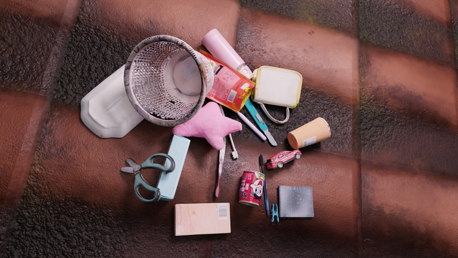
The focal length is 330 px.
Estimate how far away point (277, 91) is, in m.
1.057
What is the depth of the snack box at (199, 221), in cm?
92.2
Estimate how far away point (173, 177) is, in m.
0.886
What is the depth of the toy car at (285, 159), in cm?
103.2
